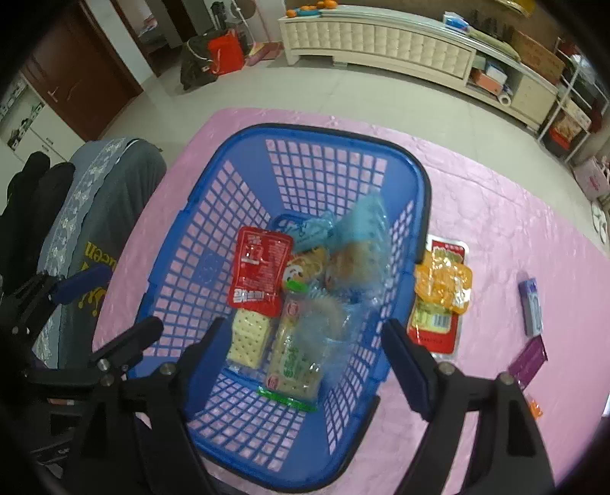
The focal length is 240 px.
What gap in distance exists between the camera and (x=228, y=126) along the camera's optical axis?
0.347 metres

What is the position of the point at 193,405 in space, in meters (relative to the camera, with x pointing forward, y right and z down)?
(0.060, -0.038, 0.049)

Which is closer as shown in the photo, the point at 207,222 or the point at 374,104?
the point at 207,222

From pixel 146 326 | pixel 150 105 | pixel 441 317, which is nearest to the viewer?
pixel 146 326

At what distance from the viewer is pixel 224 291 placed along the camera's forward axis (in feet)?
0.719

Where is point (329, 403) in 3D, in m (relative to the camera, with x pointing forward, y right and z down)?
(0.182, 0.022, 0.132)

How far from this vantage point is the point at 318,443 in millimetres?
131

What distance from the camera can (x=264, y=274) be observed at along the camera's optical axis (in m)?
0.217

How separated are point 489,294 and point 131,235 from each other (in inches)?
20.34

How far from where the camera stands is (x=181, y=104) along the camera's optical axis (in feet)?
3.830

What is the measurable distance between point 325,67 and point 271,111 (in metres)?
1.125

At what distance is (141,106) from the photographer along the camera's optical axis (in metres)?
1.356

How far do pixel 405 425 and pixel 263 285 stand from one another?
21.0 cm

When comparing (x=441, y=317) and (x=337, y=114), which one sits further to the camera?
(x=337, y=114)

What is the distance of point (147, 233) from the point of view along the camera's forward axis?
0.299m

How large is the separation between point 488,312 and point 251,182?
0.292m

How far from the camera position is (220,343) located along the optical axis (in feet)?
0.312
